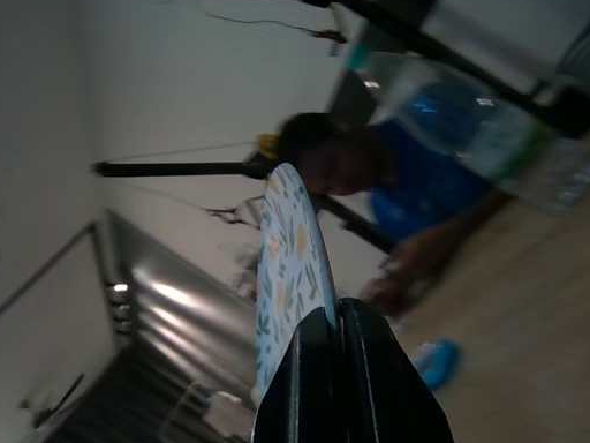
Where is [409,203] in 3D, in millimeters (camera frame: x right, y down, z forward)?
(258, -42, 1046)

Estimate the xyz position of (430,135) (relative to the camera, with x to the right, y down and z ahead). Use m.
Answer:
(0.152, -0.097, 0.521)

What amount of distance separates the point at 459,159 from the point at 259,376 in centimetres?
39.7

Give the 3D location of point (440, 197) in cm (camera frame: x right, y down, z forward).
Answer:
(30.9, -5.1, 98.4)

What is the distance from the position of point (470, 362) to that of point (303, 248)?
420 mm

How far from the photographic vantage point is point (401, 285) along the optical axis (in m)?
0.844

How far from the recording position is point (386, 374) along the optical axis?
0.075 metres

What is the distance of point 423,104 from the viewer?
0.505 m

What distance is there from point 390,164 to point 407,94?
0.520 meters

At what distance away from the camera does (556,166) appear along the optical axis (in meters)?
0.477

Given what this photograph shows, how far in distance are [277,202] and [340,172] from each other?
816mm

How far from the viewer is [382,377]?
74mm

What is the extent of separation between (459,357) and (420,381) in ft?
1.641

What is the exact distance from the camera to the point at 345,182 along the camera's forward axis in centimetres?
100.5

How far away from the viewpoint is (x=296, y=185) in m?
0.153

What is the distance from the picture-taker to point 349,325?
0.091 meters

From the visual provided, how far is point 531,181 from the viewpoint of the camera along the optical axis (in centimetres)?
49.3

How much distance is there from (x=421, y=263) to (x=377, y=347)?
0.764 meters
